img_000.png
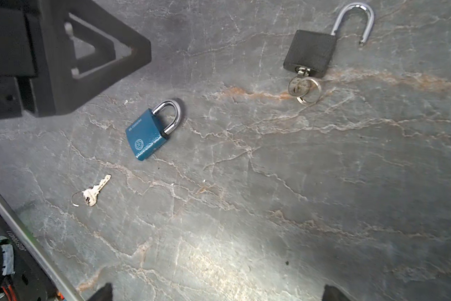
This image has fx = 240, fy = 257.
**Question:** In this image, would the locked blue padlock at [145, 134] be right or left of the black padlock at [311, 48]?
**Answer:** left

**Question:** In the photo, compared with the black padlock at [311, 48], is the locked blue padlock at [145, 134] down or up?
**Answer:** down

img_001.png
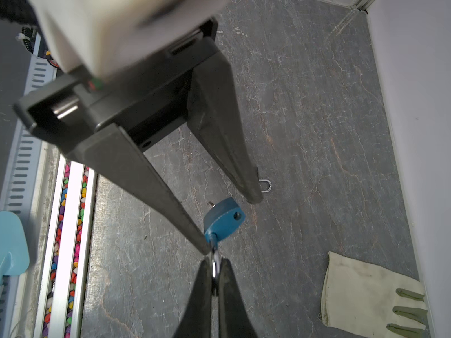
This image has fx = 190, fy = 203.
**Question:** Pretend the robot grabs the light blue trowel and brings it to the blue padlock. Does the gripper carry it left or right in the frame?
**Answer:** right

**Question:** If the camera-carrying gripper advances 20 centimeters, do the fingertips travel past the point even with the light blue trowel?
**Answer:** Yes.

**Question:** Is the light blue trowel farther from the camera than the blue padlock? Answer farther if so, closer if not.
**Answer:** farther

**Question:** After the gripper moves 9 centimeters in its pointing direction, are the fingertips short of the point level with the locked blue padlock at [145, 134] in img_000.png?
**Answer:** Yes.

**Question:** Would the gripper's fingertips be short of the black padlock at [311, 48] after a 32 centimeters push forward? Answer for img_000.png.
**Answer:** No.

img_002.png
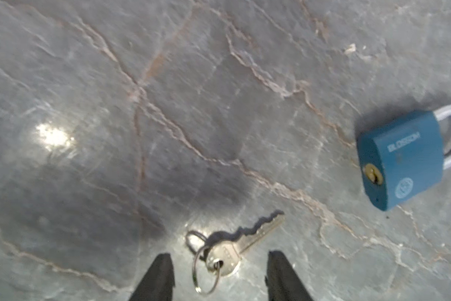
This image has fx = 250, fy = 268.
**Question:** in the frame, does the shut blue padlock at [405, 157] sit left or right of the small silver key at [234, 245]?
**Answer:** right

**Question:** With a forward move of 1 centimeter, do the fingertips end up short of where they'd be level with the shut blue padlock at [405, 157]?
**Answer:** Yes.

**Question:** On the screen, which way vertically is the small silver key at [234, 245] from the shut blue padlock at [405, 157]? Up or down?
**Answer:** down

